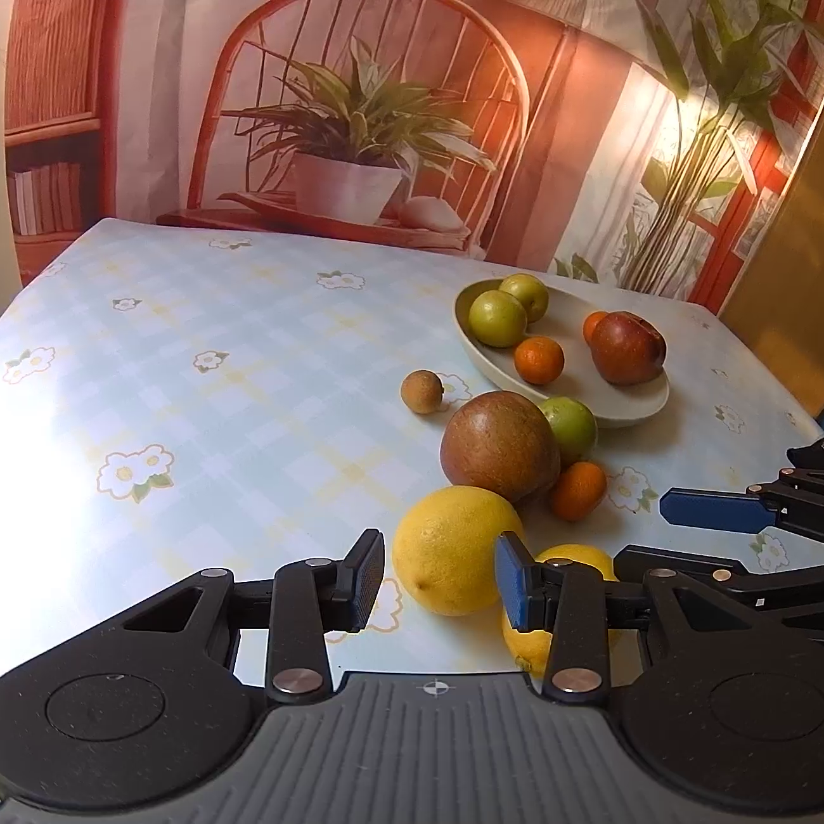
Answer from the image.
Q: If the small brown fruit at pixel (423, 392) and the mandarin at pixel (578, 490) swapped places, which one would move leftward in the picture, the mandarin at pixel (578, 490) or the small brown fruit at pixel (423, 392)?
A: The mandarin.
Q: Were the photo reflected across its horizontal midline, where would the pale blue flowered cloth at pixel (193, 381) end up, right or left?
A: Left.
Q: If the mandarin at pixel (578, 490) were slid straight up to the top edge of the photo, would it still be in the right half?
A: Yes.
